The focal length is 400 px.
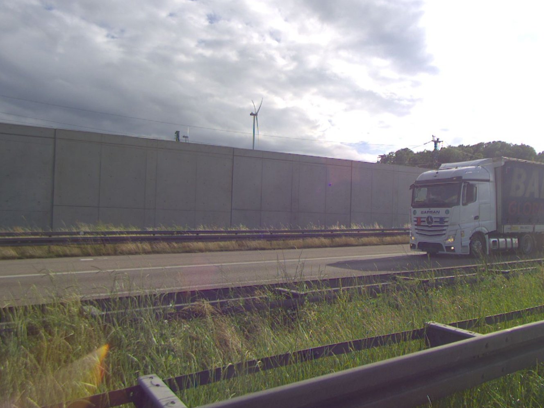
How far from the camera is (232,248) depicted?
18769 millimetres

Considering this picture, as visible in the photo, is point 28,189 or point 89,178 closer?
point 28,189

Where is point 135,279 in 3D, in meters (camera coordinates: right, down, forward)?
(-3.18, 1.70, 9.53)

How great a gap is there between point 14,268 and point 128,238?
244 inches

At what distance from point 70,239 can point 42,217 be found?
20.2 ft

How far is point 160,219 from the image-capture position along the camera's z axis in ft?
79.0

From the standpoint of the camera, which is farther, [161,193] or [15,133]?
[161,193]

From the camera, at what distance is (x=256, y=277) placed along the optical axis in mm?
9893

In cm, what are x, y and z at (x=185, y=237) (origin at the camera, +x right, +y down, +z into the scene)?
(-392, 147, 1871)

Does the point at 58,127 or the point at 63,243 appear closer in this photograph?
the point at 63,243

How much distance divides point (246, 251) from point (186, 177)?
9.68m

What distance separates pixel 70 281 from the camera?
914cm

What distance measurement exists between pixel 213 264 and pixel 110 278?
3261 mm

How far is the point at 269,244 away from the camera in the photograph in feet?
66.6

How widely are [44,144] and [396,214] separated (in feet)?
84.6

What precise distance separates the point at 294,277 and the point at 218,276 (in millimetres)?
1832

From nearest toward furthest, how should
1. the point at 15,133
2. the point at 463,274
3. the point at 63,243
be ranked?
1. the point at 463,274
2. the point at 63,243
3. the point at 15,133

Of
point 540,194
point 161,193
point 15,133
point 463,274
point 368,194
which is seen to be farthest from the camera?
point 368,194

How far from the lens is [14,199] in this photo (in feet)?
67.7

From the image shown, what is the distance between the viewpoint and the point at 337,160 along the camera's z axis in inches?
1209

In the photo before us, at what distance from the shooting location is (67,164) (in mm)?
21789

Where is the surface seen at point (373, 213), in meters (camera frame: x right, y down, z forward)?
(8.26, 0.72, 32.50)

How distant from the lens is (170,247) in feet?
58.5
